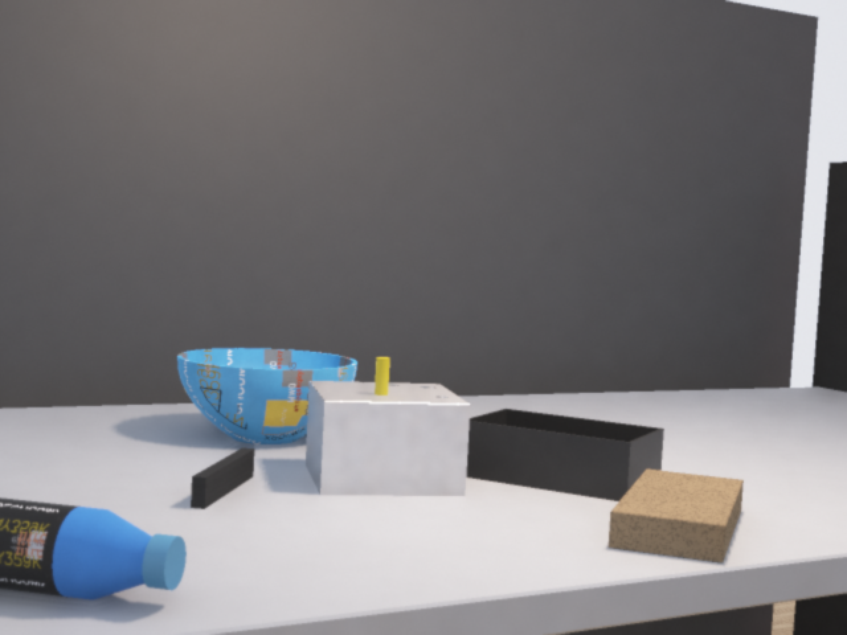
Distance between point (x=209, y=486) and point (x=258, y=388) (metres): 0.213m
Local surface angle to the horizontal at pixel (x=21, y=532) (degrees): 56°
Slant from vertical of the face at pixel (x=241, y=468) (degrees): 0°
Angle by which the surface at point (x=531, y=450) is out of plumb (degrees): 0°
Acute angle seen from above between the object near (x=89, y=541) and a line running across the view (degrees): 12°
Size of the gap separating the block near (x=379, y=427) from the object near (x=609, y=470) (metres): 0.012m
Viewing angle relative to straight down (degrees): 86°
